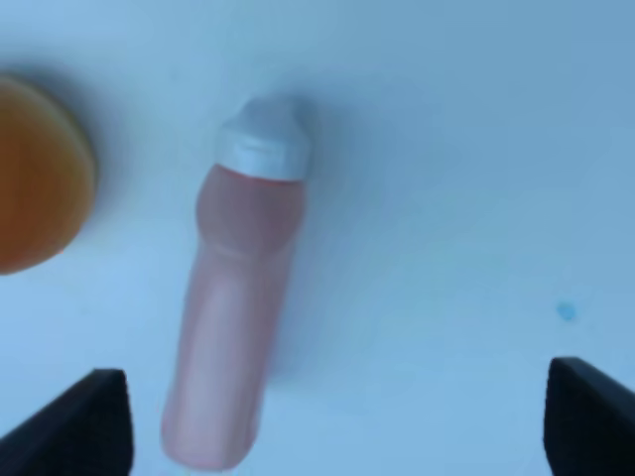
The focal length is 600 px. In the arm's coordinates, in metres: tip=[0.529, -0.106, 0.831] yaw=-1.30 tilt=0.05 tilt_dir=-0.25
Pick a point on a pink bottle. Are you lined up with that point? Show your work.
Pink bottle: at (243, 317)
Spot straight below the gripper: (322, 238)
Error right in the picture ≈ -0.024 m
Error up in the picture ≈ -0.009 m
Picture right, in the arm's axes = (cos(yaw), sin(yaw)) = (cos(-1.30), sin(-1.30)) = (0.267, -0.964)
Picture up, in the arm's axes = (-sin(yaw), cos(yaw)) = (0.964, 0.267)
Move = error right × picture right + error up × picture up = -0.024 × (0.267, -0.964) + (-0.009) × (0.964, 0.267) = (-0.015, 0.021) m
Target = tip + move = (0.529, -0.106) + (-0.015, 0.021) = (0.514, -0.085) m
Length of the move = √((-0.015)² + 0.021²) = 0.026 m
Lined up (within 0.02 m)? 0.026 ≥ 0.02, so no
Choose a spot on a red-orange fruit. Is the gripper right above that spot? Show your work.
Red-orange fruit: at (35, 178)
Spot straight below the gripper: (322, 238)
Error right in the picture ≈ -0.079 m
Error up in the picture ≈ 0.031 m
Picture right, in the arm's axes = (cos(yaw), sin(yaw)) = (cos(-1.30), sin(-1.30)) = (0.267, -0.964)
Picture up, in the arm's axes = (-sin(yaw), cos(yaw)) = (0.964, 0.267)
Move = error right × picture right + error up × picture up = -0.079 × (0.267, -0.964) + 0.031 × (0.964, 0.267) = (0.009, 0.084) m
Target = tip + move = (0.529, -0.106) + (0.009, 0.084) = (0.538, -0.022) m
Length of the move = √(0.009² + 0.084²) = 0.084 m
Lined up (within 0.02 m)? 0.084 ≥ 0.02, so no
